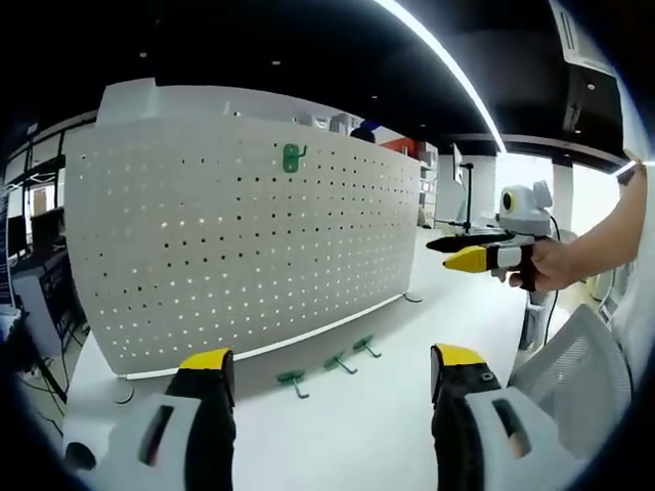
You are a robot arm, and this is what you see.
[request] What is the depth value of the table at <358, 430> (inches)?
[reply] 7.7in
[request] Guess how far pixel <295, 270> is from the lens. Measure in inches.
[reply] 13.6in
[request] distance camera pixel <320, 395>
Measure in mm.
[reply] 255mm
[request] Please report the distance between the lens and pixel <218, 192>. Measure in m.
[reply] 0.245m
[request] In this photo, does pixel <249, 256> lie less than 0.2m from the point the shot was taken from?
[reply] no
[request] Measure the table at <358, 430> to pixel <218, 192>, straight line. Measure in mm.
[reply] 347mm
